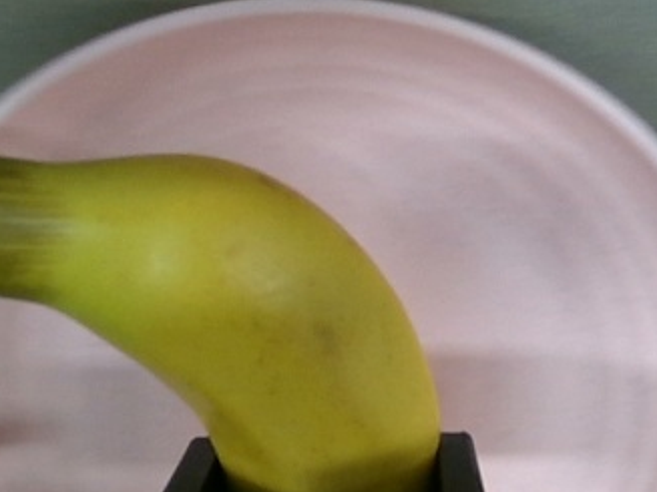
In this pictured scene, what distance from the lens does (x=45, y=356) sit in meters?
0.185

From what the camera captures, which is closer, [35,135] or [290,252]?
[290,252]

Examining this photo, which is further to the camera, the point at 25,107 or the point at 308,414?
the point at 25,107

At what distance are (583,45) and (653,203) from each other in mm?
38

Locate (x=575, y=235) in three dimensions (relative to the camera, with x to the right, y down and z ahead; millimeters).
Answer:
(53, -2, 164)

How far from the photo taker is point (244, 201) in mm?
113

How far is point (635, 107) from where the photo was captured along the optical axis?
0.550ft

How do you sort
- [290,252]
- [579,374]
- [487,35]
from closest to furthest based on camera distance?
[290,252] < [487,35] < [579,374]

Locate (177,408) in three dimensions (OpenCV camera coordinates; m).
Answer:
(-0.035, 0.038, 0.188)

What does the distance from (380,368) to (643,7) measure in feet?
0.332

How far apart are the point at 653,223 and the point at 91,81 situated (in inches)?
4.66

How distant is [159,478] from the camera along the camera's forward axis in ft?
0.630

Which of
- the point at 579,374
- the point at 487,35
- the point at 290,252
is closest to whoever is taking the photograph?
the point at 290,252

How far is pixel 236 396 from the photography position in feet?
0.381

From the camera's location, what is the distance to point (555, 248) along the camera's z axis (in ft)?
0.546

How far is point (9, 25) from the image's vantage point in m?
0.175

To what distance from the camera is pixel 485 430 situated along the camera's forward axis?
18.1 centimetres

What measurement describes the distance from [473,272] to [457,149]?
0.092 ft

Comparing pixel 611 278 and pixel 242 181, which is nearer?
pixel 242 181

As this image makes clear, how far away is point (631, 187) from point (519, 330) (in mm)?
41

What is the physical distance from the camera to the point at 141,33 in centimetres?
15.3

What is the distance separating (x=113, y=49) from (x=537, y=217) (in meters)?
0.093

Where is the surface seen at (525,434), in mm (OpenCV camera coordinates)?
(46, 44, 180)
